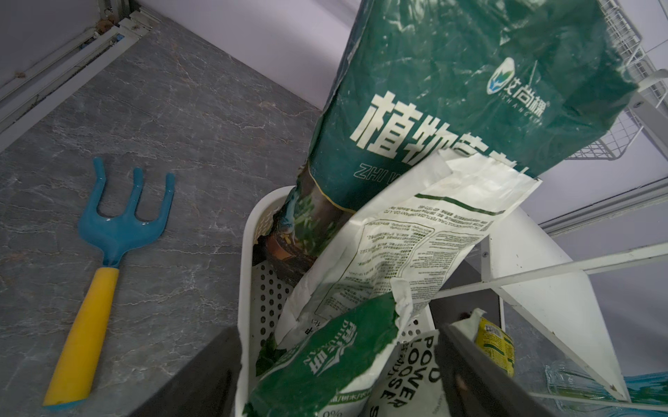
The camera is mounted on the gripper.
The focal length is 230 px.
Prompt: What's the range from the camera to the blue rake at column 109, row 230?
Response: The camera is 24.7 cm from the blue rake at column 109, row 230.

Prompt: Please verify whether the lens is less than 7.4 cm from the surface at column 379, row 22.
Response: No

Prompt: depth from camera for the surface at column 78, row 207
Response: I'd estimate 24.7 cm.

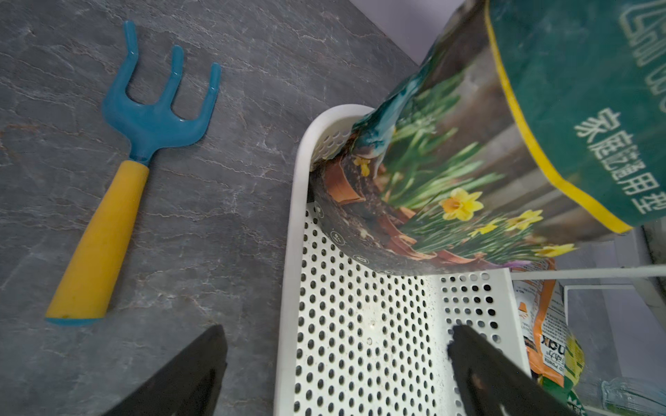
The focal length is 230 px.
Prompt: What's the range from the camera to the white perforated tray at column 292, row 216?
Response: The camera is 14.8 cm from the white perforated tray at column 292, row 216.

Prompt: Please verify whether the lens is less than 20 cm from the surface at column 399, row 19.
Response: No

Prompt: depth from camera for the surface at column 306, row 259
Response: I'd estimate 23.1 cm.

